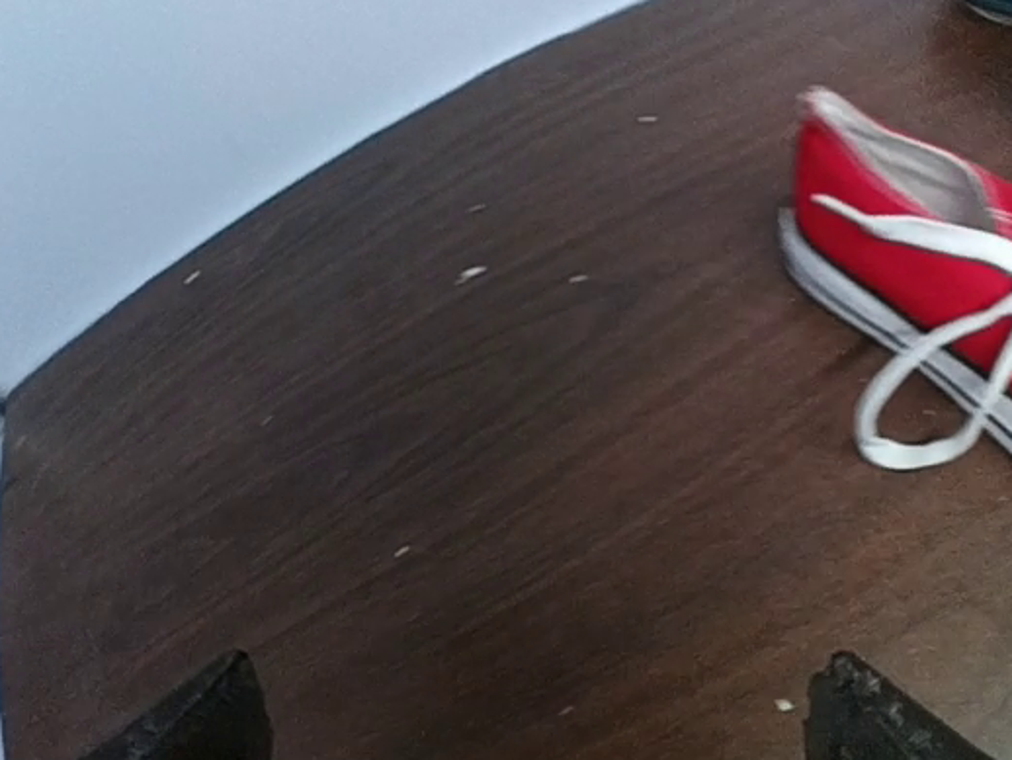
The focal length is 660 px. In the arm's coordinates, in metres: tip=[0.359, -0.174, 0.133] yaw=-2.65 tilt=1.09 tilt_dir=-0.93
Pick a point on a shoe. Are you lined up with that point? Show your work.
Shoe: at (993, 292)
Where the gripper would land if it went straight down: (639, 743)
Offset right in the image: about 0.139 m
Offset up in the image: about 0.115 m
Image right, in the arm's axes = (cos(yaw), sin(yaw)) = (cos(-2.65), sin(-2.65)) = (-0.882, -0.472)
Image up, in the arm's axes = (-sin(yaw), cos(yaw)) = (0.472, -0.882)
Move = offset right * image right + offset up * image up = 0.139 * (-0.882, -0.472) + 0.115 * (0.472, -0.882) = (-0.068, -0.167) m
Target = tip + move = (0.359, -0.174) + (-0.068, -0.167) = (0.291, -0.341) m
Length of the move = sqrt((-0.068)^2 + (-0.167)^2) = 0.180 m
Lined up (within 0.02 m)? 0.180 >= 0.02, so no
